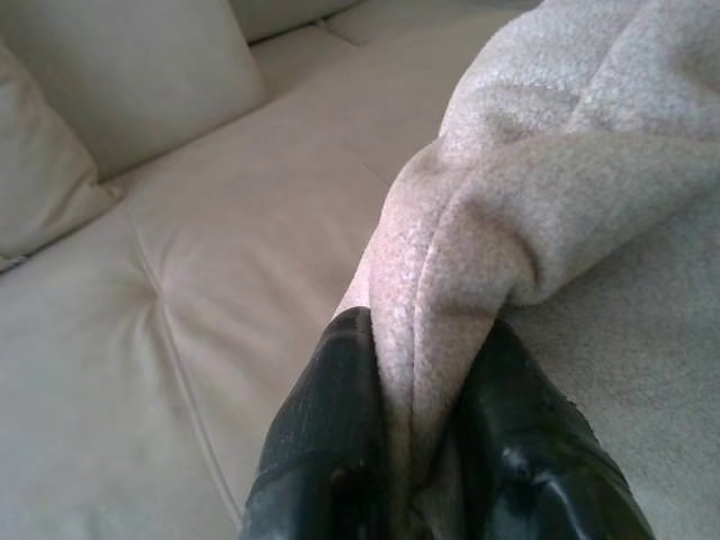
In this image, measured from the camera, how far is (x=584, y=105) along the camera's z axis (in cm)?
8.1

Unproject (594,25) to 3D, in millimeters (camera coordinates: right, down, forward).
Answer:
(45, -49, 87)

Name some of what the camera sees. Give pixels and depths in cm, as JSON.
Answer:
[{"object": "fabric", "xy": [529, 214], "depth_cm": 6.3}]

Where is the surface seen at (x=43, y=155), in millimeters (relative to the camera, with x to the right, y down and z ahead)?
(-394, -150, 560)

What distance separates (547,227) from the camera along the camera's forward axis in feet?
0.206

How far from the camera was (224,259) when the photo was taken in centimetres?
49.7

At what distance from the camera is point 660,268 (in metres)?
0.082

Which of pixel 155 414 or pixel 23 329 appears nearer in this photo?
pixel 155 414

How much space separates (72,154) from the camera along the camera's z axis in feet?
1.945

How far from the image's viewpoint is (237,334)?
16.65 inches

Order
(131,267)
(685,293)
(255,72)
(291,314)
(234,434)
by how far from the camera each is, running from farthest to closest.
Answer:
(255,72), (131,267), (291,314), (234,434), (685,293)

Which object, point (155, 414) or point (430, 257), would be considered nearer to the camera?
point (430, 257)

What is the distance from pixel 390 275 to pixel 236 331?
1.253 feet

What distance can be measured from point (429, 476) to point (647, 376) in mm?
53

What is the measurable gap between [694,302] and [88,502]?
15.89 inches

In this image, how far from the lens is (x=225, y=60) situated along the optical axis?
0.792 m

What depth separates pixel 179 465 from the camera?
0.348 meters

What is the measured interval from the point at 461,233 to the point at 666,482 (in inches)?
3.11
